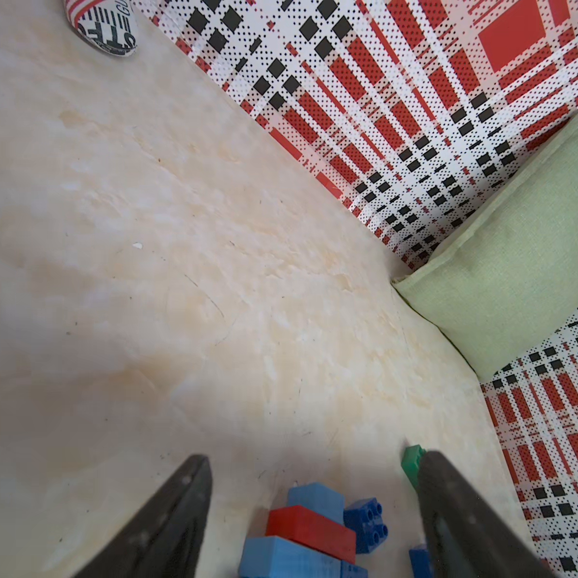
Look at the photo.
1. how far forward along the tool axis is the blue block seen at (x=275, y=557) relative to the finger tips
The blue block seen at (x=275, y=557) lies ahead of the gripper tips, along the gripper axis, by 0.044m.
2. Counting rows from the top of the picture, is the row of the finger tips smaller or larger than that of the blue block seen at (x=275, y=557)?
The row number is smaller for the finger tips.
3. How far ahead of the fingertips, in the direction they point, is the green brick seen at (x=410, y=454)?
To be level with the green brick seen at (x=410, y=454), the gripper must still advance 0.209m.
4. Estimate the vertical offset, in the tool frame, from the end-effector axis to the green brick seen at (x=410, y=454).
In the gripper's frame, the vertical correction needed to align with the green brick seen at (x=410, y=454) is 0.268m down.
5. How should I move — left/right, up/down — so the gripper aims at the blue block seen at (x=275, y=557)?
The sideways and vertical offset from the gripper's axis to the blue block seen at (x=275, y=557) is 0.023m to the left and 0.139m down.
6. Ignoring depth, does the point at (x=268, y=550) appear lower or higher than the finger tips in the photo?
The point at (x=268, y=550) is lower in the photo.
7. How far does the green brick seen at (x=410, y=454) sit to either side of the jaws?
The TCP must translate sideways to align with the green brick seen at (x=410, y=454), by 0.120m to the right.
